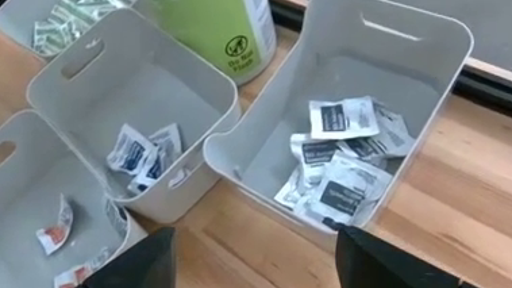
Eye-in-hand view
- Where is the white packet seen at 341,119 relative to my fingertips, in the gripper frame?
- 9.5 centimetres right; 4.0 centimetres down; 28.0 centimetres forward
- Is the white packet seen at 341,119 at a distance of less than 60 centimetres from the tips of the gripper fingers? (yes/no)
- yes
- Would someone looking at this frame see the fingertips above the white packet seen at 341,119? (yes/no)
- no
